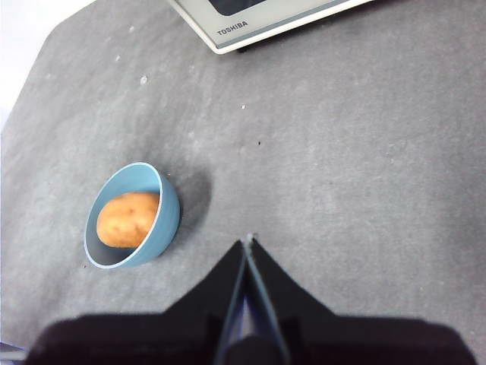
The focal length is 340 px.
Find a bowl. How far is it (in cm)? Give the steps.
Pixel: (166, 217)
Opposite edges: (93, 265), (166, 178)
Apparent size = sqrt((166 - 93)**2 + (265 - 178)**2) = 114 px
Physical size ~ 11.7 cm
Depth = focal length * physical size / apparent size = 340 * 11.7 / 114 = 34.9 cm
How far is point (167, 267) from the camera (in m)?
0.38
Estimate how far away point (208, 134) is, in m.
0.43
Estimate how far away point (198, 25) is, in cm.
40.5
